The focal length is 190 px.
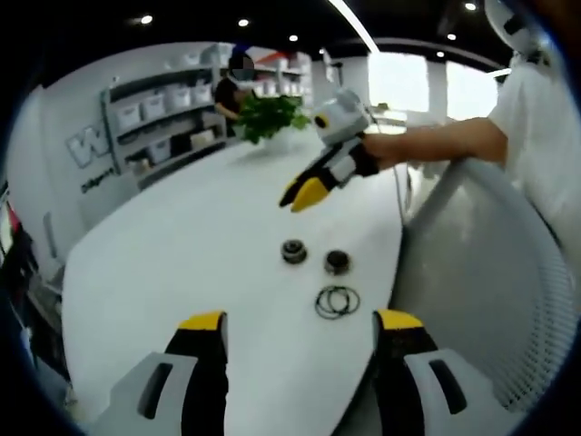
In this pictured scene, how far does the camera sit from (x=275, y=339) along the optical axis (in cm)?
20.7

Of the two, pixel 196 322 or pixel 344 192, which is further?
pixel 344 192

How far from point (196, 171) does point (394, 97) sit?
4.93 m

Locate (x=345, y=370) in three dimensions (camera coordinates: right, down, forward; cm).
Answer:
(5.5, 16.2, 16.4)

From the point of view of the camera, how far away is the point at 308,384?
0.510ft

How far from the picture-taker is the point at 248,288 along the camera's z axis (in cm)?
27.7

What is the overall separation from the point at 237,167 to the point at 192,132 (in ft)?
7.17

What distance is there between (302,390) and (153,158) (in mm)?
2438

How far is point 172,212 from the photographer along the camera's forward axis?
0.53 meters

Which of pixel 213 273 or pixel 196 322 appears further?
pixel 213 273

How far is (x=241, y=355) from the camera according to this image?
0.622ft

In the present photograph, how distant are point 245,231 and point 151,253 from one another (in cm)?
25.2

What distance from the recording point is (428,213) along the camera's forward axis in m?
0.29

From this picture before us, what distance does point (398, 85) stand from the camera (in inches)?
133.29

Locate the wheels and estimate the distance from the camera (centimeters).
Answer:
(293,252), 30.6 centimeters

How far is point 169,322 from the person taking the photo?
226 mm

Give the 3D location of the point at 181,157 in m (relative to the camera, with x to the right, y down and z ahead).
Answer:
(-1.322, -0.763, 1.857)

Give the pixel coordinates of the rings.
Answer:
(337,301)

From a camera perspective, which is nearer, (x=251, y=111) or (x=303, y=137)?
(x=251, y=111)
